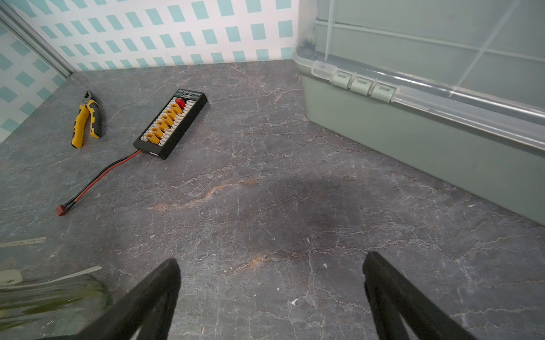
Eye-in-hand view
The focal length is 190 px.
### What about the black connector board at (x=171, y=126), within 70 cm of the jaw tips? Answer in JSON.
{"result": true}

